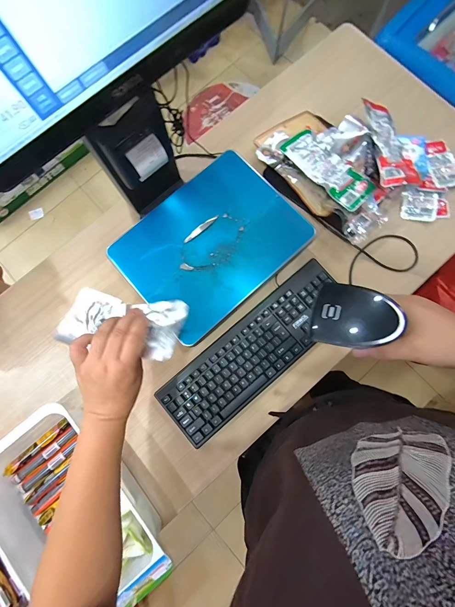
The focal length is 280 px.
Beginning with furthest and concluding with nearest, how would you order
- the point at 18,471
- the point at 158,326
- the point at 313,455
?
the point at 18,471
the point at 158,326
the point at 313,455

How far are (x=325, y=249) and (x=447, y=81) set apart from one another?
1.721ft

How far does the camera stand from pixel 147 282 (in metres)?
0.535

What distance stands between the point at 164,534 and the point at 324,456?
1.362 metres

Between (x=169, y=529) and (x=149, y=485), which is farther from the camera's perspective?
(x=169, y=529)

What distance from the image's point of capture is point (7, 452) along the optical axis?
54.0cm

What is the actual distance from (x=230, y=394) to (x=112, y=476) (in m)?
0.269

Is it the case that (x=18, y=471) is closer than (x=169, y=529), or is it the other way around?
(x=18, y=471)

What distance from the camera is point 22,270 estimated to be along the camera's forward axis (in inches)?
62.21

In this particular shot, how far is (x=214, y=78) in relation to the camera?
183.2 cm

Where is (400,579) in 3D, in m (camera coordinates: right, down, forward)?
(0.103, 0.164, 0.167)

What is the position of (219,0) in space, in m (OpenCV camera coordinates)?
(-0.009, -0.351, 0.326)

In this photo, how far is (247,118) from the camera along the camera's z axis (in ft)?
2.283

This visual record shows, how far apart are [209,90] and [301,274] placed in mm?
1691

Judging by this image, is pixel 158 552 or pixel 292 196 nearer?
pixel 158 552

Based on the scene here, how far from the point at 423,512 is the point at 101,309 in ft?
1.336

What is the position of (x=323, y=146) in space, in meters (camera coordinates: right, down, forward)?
(0.206, -0.337, 0.604)

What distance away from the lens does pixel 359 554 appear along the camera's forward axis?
18.0 cm

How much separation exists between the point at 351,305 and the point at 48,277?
25.31 inches

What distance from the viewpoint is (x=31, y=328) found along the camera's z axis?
2.050ft

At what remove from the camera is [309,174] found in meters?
0.590

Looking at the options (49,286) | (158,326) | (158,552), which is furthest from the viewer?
(49,286)

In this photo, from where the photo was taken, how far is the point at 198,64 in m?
1.771
